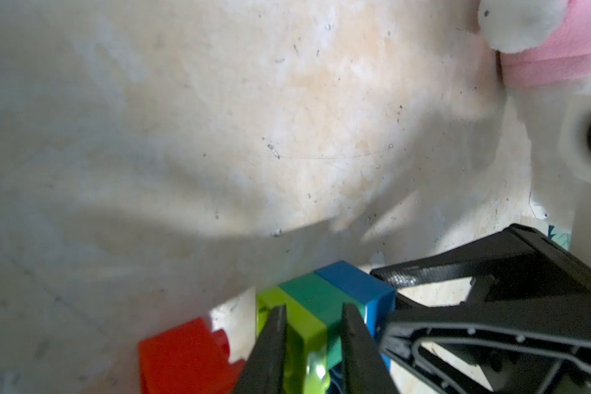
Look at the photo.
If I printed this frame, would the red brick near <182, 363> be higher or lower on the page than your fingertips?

lower

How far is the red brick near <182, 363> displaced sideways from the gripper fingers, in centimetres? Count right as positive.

-3.8

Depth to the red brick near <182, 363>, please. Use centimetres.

7.9

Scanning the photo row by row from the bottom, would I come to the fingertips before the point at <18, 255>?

yes

